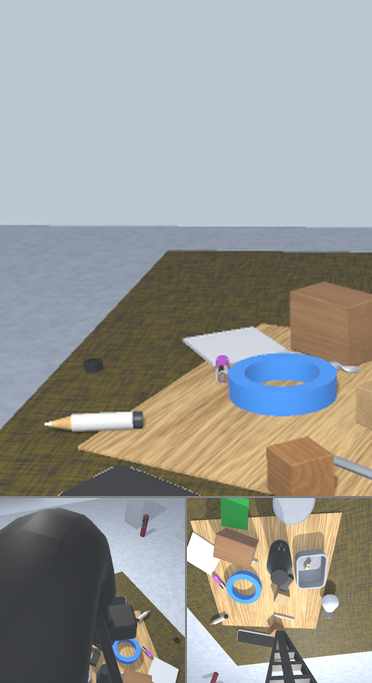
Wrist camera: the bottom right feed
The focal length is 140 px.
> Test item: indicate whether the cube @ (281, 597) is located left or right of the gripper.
Right.
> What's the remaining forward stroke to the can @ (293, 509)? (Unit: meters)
About 0.230 m.
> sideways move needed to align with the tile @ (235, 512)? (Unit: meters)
0.073 m left.
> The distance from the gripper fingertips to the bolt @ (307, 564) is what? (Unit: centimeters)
About 27.8 cm.
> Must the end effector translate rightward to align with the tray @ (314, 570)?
Yes.
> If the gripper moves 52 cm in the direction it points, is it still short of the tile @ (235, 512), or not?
No.
